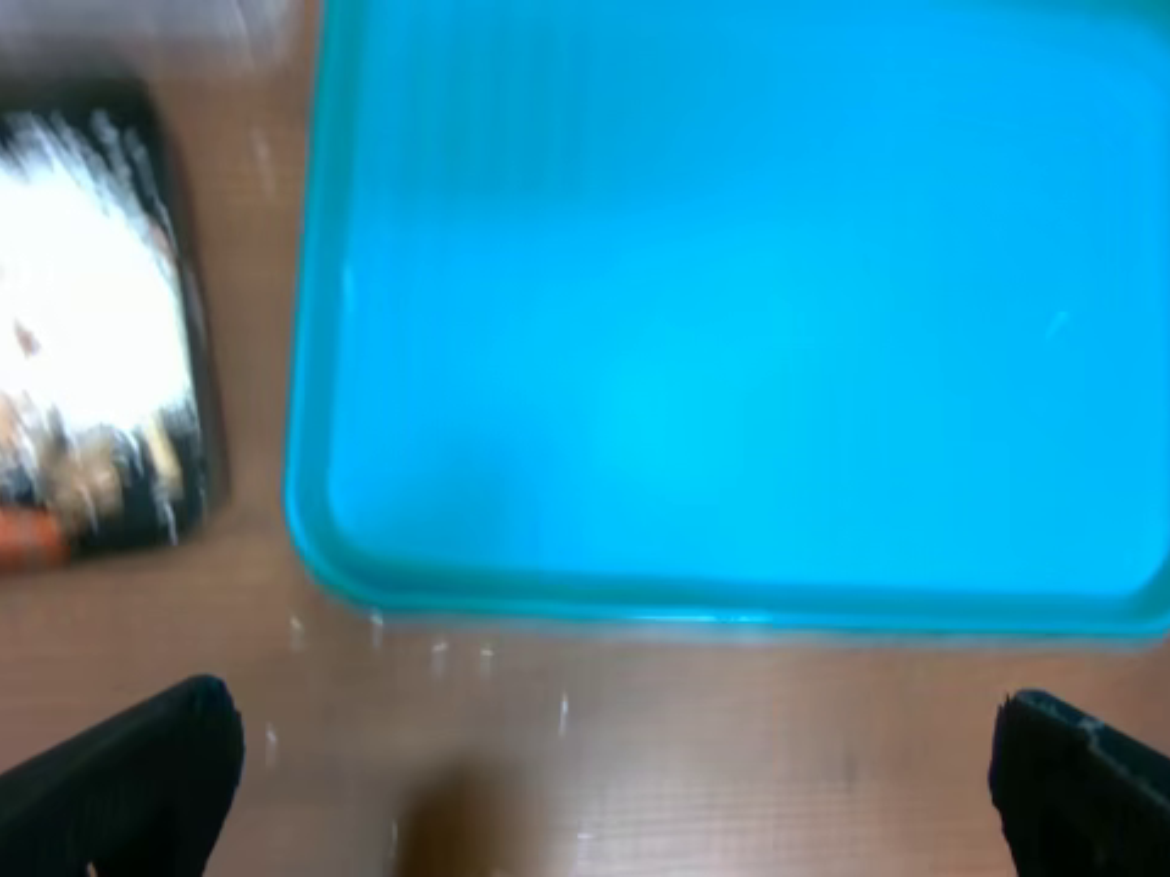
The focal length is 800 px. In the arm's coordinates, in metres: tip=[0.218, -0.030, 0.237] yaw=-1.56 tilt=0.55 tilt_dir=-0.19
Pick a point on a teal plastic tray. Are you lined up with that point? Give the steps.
Teal plastic tray: pixel (771, 295)
Where the gripper would land: (544, 564)
Offset right in the image ≈ 0.096 m
Offset up in the image ≈ 0.118 m
Image right, in the arm's axes = (cos(yaw), sin(yaw)) = (cos(-1.56), sin(-1.56)) = (0.011, -1.000)
Image up, in the arm's axes = (-sin(yaw), cos(yaw)) = (1.000, 0.011)
Move = offset right × image right + offset up × image up = 0.096 × (0.011, -1.000) + 0.118 × (1.000, 0.011) = (0.119, -0.095) m
Goal = tip + move = (0.218, -0.030) + (0.119, -0.095) = (0.337, -0.125) m
Distance to move = √(0.119² + (-0.095)²) = 0.152 m
Lined up (within 0.02 m)? 0.152 ≥ 0.02, so no
